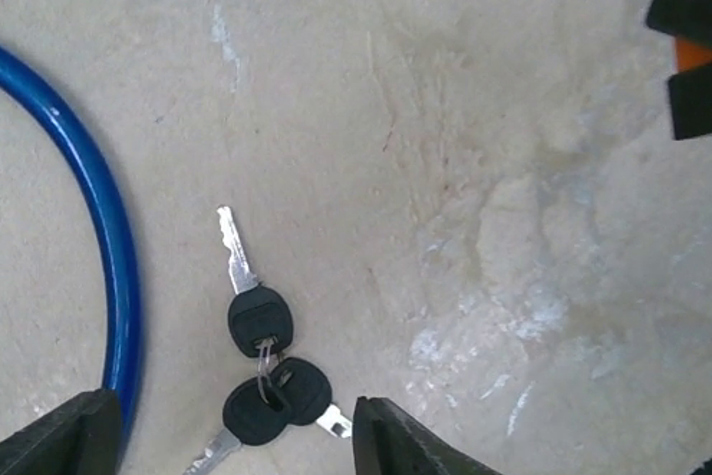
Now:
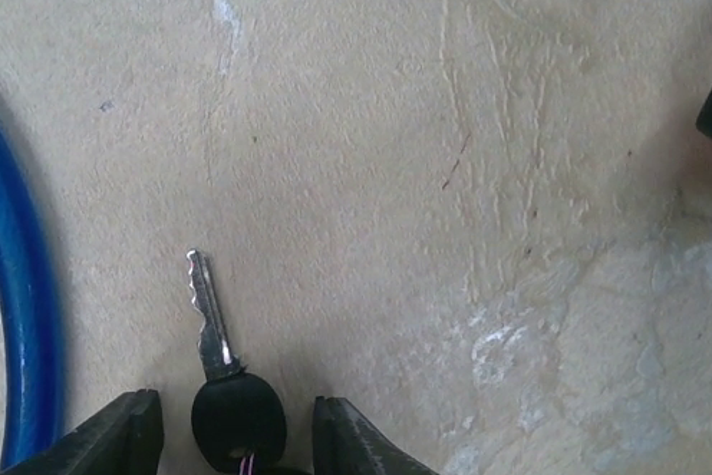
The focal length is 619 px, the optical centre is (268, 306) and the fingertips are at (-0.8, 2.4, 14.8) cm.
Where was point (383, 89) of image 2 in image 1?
[336, 91]
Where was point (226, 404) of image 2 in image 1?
[253, 307]
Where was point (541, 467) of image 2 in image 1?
[480, 338]
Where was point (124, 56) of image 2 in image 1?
[168, 87]
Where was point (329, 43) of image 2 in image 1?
[298, 67]
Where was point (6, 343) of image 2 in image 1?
[106, 278]
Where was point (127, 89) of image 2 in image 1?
[172, 108]
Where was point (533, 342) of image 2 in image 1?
[459, 249]
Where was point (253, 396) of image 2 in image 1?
[271, 300]
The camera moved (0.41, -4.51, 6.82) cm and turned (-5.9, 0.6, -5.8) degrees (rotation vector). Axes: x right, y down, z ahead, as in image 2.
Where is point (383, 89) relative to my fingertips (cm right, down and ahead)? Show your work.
Match in image 1: (336, 91)
Lens distortion: small
Without the rotation = (336, 91) rotated by (5.9, -0.6, 5.8) degrees = (358, 25)
Disparity in y = 25 − 89 = -64 px
Pixels from centre = 25 − 306 = -281 px
Depth = (focal length × move down − pixels from centre × move ahead) / disparity = (619 × (-4.51) − (-281) × 6.82) / (-64) = (-2791.69 − (-1916.42)) / (-64) = -875.27 / (-64) = 13.7 cm
Right of the camera = (x − centre x) × depth / focal length = (383 − 268) × 13.7 / 619 = 2.5 cm
Down from the camera = (y − centre y) × depth / focal length = (89 − 306) × 13.7 / 619 = -4.8 cm
Offset = (right, down, depth) − fingertips = (2.5, -4.8, 13.7) − (-0.8, 2.4, 14.8) = (3.3, -7.2, -1.1) cm
If I closed now, would that point be between the fingertips? no
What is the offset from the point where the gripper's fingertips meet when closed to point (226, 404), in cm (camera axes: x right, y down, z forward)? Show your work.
Match in image 1: (253, 307)
Lens distortion: small
Without the rotation = (253, 307) rotated by (5.9, -0.6, 5.8) degrees = (250, 241)
Disparity in y = 241 − 404 = -163 px
Pixels from centre = 241 − 306 = -65 px
Depth = (focal length × move down − pixels from centre × move ahead) / disparity = (619 × (-4.51) − (-65) × 6.82) / (-163) = (-2791.69 − (-443.3)) / (-163) = -2348.39 / (-163) = 14.4 cm
Right of the camera = (x − centre x) × depth / focal length = (226 − 268) × 14.4 / 619 = -1.0 cm
Down from the camera = (y − centre y) × depth / focal length = (404 − 306) × 14.4 / 619 = 2.3 cm
Offset = (right, down, depth) − fingertips = (-1.0, 2.3, 14.4) − (-0.8, 2.4, 14.8) = (-0.2, -0.1, -0.4) cm
If I closed now, would that point be between the fingertips? yes
